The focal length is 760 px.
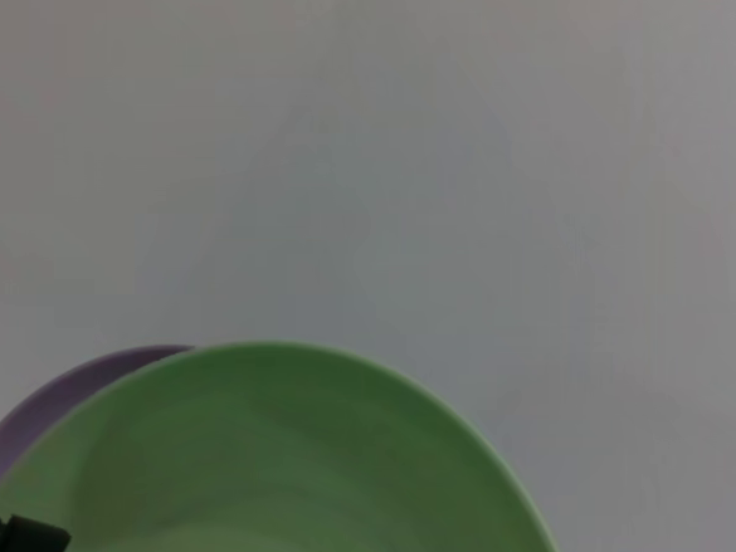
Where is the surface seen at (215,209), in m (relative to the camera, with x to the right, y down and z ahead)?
(-0.122, -0.053, 0.614)

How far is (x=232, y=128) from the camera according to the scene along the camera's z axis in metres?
0.634

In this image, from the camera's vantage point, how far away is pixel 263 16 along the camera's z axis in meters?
0.659

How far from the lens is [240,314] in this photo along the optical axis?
58.7 centimetres

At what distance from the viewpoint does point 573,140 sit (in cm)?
59.0

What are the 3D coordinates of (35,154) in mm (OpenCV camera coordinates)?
(-271, -100, 633)

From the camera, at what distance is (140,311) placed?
1.946ft

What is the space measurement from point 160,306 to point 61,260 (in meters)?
0.089

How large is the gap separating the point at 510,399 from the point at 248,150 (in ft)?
0.948

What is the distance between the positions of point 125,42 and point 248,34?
4.13 inches

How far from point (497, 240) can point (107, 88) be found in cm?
35.0

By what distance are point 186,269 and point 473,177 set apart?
236 millimetres

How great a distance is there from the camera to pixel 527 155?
59.2 centimetres

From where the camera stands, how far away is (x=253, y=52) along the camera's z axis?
65.1 cm

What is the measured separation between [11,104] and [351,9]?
0.294m

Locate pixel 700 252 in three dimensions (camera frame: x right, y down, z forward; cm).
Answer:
(24.0, -1.7, 55.0)

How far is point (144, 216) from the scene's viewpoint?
2.019 feet

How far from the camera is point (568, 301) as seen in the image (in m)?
0.555
